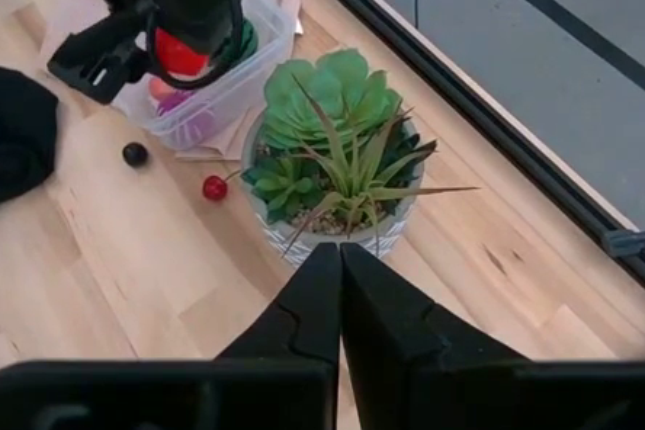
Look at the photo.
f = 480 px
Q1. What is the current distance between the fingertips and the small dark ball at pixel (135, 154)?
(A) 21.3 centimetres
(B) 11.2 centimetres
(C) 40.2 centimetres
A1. (C)

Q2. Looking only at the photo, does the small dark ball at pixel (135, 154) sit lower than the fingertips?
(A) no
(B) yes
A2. (A)

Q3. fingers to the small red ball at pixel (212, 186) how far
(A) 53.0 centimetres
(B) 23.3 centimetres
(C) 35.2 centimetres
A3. (C)

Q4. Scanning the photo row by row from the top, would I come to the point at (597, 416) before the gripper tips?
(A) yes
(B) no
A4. (B)

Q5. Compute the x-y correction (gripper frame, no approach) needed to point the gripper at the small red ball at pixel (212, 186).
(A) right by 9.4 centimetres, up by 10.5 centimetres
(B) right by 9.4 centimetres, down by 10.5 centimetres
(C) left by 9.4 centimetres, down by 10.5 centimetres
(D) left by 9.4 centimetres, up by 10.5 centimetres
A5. (C)

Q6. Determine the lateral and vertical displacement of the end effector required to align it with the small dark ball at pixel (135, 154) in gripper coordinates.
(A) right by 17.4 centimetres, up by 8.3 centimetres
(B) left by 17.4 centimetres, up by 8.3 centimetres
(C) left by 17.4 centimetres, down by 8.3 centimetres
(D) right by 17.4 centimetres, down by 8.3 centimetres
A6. (C)

